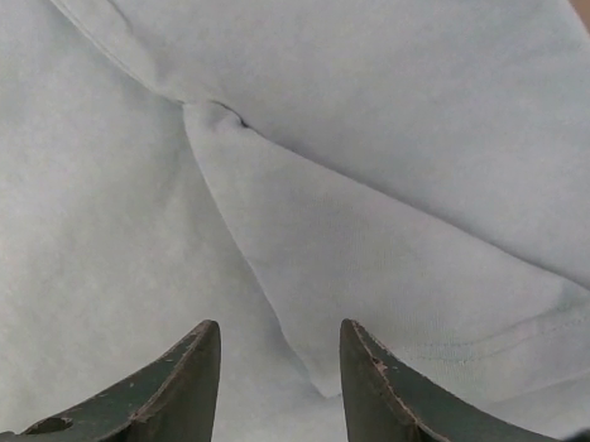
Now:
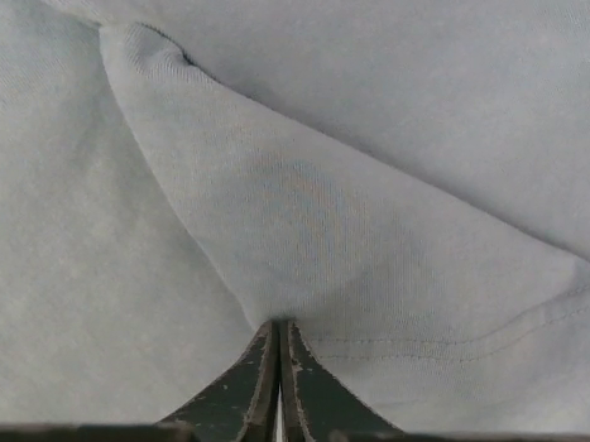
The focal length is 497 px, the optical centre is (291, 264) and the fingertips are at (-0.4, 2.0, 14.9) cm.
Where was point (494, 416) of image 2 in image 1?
[502, 413]
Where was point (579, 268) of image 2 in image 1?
[566, 287]
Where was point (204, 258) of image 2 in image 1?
[251, 275]
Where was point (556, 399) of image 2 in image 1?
[556, 403]
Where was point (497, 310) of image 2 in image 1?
[494, 320]
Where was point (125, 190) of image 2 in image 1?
[194, 220]
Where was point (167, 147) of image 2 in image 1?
[228, 186]
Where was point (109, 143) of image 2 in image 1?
[183, 185]
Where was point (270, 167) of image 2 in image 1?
[305, 200]
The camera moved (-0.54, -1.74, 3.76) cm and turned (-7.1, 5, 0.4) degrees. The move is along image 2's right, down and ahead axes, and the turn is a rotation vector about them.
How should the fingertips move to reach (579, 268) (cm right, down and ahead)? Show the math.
Same point in image 1: (566, 287)
Lens distortion: small
With the camera's turn undone = (566, 287) rotated by (7.1, -5, -0.4) degrees = (512, 224)
Shift in x = 512 - 579 = -67 px
Pixels from centre = 512 - 291 = 221 px
Depth = (focal length * move right - pixels from centre * move ahead) / shift = (497 * (-0.54) - 221 * 3.76) / (-67) = (-268.38 - 830.96) / (-67) = -1099.34 / (-67) = 16.4 cm
Right of the camera = (x - centre x) * depth / focal length = (579 - 291) * 16.4 / 497 = 9.5 cm
Down from the camera = (y - centre y) * depth / focal length = (268 - 264) * 16.4 / 497 = 0.1 cm
Offset = (right, down, depth) - fingertips = (9.5, 0.1, 16.4) - (-0.4, 2.0, 14.9) = (9.9, -1.9, 1.5) cm
Would closing now pinch that exact spot? no
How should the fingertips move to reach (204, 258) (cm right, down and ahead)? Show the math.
Same point in image 1: (251, 275)
Lens distortion: small
With the camera's turn undone = (251, 275) rotated by (7.1, -5, -0.4) degrees = (206, 213)
Shift in y = 213 - 258 = -45 px
Pixels from centre = 213 - 264 = -51 px
Depth = (focal length * move down - pixels from centre * move ahead) / shift = (497 * (-1.74) - (-51) * 3.76) / (-45) = (-864.78 - (-191.76)) / (-45) = -673.02 / (-45) = 15.0 cm
Right of the camera = (x - centre x) * depth / focal length = (204 - 291) * 15.0 / 497 = -2.6 cm
Down from the camera = (y - centre y) * depth / focal length = (258 - 264) * 15.0 / 497 = -0.2 cm
Offset = (right, down, depth) - fingertips = (-2.6, -0.2, 15.0) - (-0.4, 2.0, 14.9) = (-2.2, -2.2, 0.1) cm
Would closing now pinch that exact spot? no
